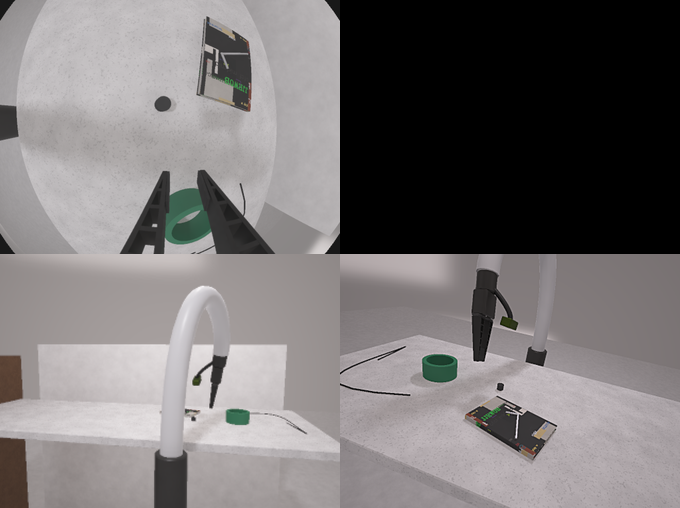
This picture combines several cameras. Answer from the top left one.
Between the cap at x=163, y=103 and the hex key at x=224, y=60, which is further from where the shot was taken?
the hex key
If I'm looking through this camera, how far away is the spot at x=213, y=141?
19.6 centimetres
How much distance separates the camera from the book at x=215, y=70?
17.6 centimetres
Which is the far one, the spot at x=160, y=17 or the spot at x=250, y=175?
the spot at x=250, y=175
